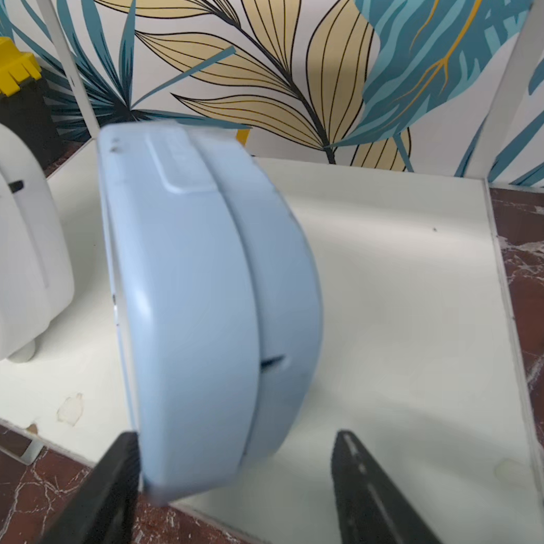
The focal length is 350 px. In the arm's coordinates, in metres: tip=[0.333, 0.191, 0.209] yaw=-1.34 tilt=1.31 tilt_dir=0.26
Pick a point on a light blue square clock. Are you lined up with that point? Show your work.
Light blue square clock: at (207, 293)
Spot straight below the gripper: (235, 448)
Gap right in the image ≈ -0.001 m
Gap up in the image ≈ 0.008 m
Image right, in the arm's axes = (cos(yaw), sin(yaw)) = (cos(-1.34), sin(-1.34)) = (0.229, -0.973)
Image up, in the arm's axes = (-sin(yaw), cos(yaw)) = (0.973, 0.229)
Move = gap right × image right + gap up × image up = -0.001 × (0.229, -0.973) + 0.008 × (0.973, 0.229) = (0.008, 0.003) m
Goal = tip + move = (0.333, 0.191) + (0.008, 0.003) = (0.341, 0.194) m
Distance to move = √(0.008² + 0.003²) = 0.009 m
Lined up (within 0.02 m)? 0.009 < 0.02, so yes
